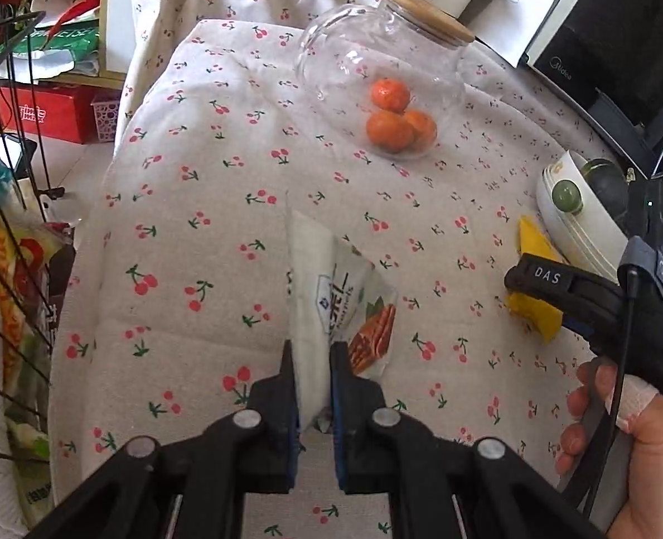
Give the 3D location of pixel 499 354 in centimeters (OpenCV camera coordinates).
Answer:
(11.4, 5.7, 20.9)

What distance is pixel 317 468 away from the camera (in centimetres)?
13.2

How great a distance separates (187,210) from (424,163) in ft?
0.702

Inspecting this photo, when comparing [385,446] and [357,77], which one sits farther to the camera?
[357,77]

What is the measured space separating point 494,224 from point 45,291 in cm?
36.5

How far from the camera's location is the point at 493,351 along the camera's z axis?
208 mm

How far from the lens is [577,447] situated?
13.0 cm

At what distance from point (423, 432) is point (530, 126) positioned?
1.530 ft

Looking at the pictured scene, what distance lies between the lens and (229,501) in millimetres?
50

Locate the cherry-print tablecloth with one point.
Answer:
(218, 227)

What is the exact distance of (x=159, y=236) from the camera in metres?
0.159

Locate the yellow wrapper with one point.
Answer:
(536,306)

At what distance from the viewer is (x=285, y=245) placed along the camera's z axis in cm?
18.7

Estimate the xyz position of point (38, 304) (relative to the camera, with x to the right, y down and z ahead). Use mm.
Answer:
(-182, 23, 155)

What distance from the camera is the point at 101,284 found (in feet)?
0.449

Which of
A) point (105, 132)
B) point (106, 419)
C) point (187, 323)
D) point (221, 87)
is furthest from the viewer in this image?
point (105, 132)

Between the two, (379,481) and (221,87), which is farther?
(221,87)

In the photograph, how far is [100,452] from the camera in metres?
0.099

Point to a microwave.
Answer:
[632, 44]

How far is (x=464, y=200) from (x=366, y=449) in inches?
10.52

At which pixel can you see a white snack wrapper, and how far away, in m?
(342,299), 0.123 m
